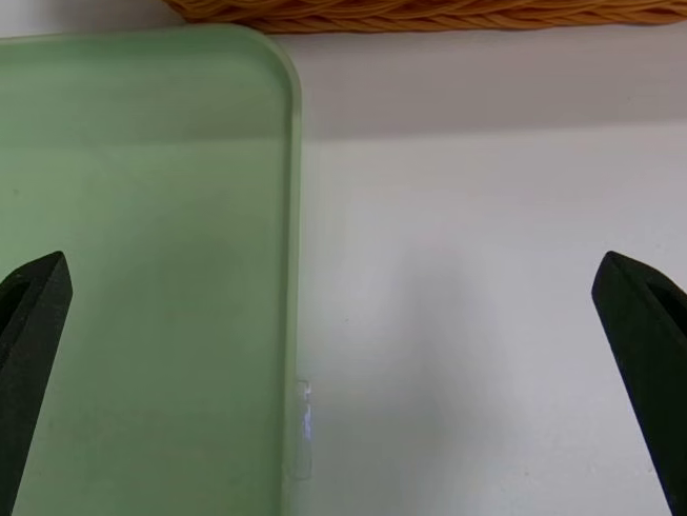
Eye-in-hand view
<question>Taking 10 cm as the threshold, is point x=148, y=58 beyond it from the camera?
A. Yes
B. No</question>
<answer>A.</answer>
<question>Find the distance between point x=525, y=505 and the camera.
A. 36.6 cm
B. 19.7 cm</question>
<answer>B.</answer>
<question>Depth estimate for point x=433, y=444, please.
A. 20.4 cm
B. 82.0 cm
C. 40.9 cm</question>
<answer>A.</answer>
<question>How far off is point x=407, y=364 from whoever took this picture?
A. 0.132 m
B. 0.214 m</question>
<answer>B.</answer>
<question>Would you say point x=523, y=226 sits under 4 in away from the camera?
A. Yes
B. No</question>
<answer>B.</answer>
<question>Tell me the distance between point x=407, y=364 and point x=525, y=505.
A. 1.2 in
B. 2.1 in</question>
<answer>B.</answer>
